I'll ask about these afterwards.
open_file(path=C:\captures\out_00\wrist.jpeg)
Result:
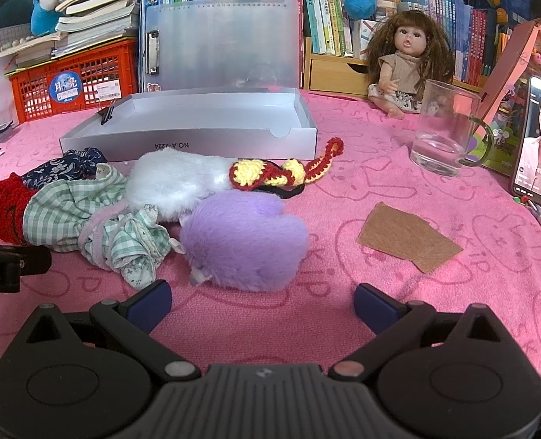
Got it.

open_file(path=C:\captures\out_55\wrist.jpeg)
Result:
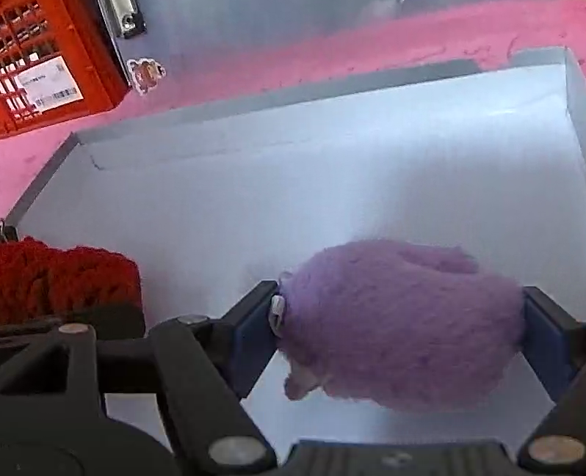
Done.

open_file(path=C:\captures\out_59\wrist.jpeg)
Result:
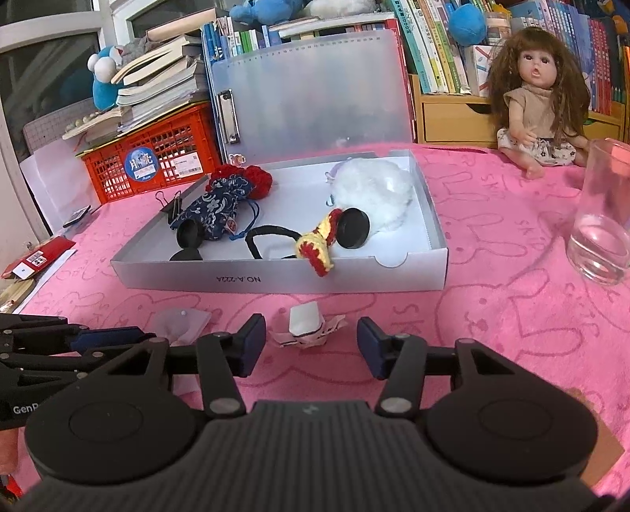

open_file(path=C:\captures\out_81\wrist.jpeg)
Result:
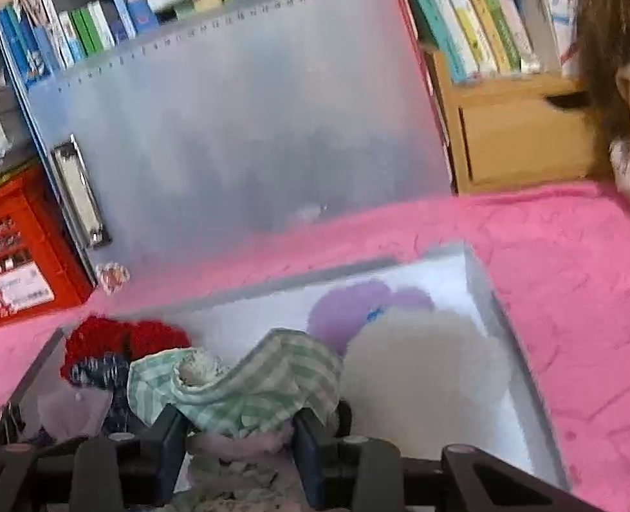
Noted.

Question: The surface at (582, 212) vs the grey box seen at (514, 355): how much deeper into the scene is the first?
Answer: 13.4cm

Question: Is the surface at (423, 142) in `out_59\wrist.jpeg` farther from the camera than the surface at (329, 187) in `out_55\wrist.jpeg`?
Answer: yes

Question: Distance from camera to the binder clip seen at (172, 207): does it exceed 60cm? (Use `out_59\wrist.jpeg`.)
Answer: no

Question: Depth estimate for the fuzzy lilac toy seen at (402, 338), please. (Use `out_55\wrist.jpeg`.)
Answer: 12.1cm

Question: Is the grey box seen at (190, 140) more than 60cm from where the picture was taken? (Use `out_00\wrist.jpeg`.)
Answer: no

